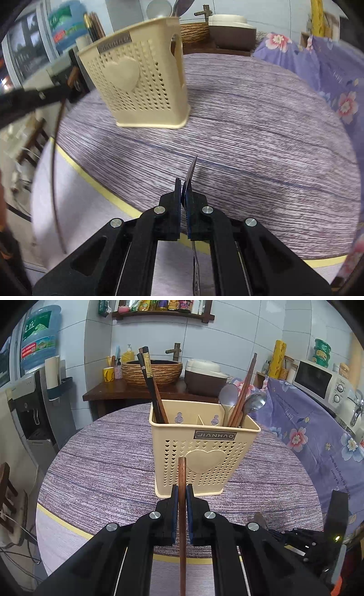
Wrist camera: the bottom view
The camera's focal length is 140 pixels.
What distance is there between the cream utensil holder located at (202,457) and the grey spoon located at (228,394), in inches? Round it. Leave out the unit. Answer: 4
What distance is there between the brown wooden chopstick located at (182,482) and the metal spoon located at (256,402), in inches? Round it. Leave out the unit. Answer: 7
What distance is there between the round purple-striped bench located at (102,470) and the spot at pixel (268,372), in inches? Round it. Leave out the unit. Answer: 50
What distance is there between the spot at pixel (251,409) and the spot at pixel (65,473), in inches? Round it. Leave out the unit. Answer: 16
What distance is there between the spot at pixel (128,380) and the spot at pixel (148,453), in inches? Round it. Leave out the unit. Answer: 23
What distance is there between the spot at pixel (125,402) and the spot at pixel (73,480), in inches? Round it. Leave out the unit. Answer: 30
